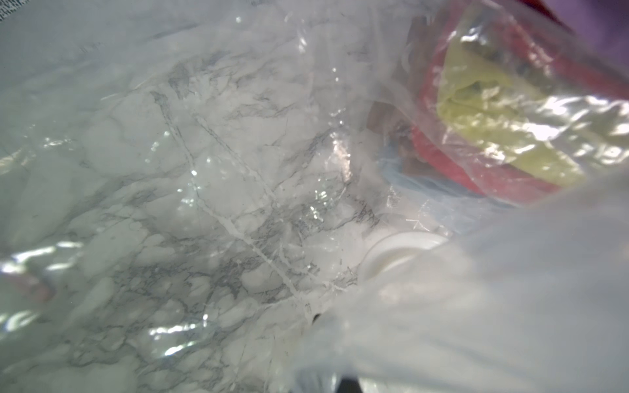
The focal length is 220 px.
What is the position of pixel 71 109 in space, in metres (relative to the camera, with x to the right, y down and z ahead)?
(-0.277, -0.093, 0.243)

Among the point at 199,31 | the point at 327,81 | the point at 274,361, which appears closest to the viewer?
the point at 274,361

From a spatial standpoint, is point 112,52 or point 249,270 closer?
point 249,270

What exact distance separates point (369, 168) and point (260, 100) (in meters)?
0.14

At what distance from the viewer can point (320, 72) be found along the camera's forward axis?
26.2cm

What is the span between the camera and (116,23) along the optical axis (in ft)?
0.93

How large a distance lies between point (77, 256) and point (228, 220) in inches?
5.22

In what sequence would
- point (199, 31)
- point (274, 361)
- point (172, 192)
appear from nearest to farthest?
point (274, 361) → point (172, 192) → point (199, 31)

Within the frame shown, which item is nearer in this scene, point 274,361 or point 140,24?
point 274,361

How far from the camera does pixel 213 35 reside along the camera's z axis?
28.0cm

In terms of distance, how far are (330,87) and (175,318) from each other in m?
0.26

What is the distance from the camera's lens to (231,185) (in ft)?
0.71

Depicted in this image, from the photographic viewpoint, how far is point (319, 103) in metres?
0.25

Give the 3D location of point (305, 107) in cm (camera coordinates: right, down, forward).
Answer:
(-1.6, -9.6, 24.6)

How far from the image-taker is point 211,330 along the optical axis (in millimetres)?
175

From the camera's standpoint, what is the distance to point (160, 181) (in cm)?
21.6

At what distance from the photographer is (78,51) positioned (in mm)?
274

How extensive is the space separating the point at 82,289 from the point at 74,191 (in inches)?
3.60

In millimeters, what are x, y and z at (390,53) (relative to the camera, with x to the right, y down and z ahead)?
(90, -172, 275)

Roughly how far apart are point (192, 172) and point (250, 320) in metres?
0.14

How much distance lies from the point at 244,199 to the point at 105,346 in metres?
0.15

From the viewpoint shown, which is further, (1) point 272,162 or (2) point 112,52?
(2) point 112,52

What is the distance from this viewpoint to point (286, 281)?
0.614ft
